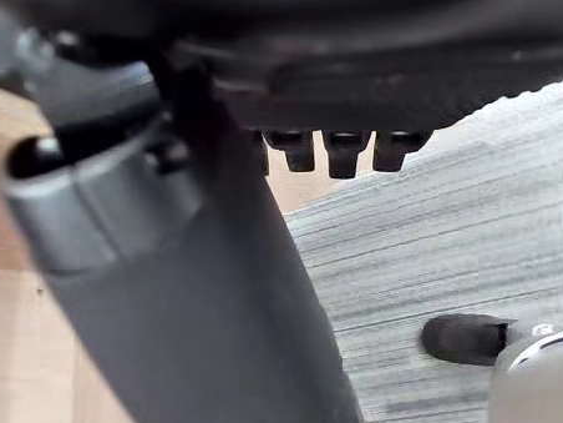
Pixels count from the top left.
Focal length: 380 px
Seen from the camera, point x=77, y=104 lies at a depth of 5.5 centimeters.
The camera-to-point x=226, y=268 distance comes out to 6.0 centimeters.
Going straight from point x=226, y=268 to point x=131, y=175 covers 1.9 centimeters.
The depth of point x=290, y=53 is 5.6 centimeters.
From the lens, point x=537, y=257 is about 50.6 centimeters away.
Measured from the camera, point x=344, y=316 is 61.7 centimeters away.
